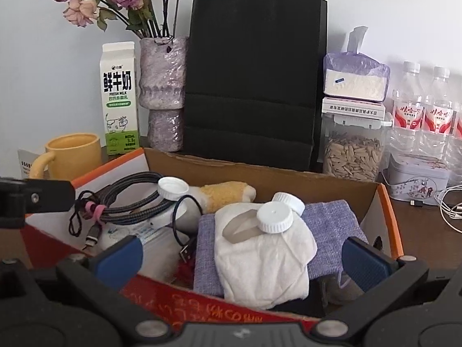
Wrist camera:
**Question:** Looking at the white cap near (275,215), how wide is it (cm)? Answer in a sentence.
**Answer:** Edge to edge, the white cap near (275,215) spans 2.9 centimetres.

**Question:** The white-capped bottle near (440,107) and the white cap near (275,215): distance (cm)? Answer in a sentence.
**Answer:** As the crow flies, the white-capped bottle near (440,107) to the white cap near (275,215) is 42.9 centimetres.

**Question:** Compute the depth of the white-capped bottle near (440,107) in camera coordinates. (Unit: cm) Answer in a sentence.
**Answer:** The z-distance from the camera to the white-capped bottle near (440,107) is 47.0 centimetres.

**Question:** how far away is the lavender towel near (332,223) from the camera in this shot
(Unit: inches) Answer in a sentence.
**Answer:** In camera coordinates, the lavender towel near (332,223) has a depth of 10.2 inches.

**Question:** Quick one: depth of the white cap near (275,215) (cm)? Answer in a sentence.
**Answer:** The depth of the white cap near (275,215) is 24.4 centimetres.

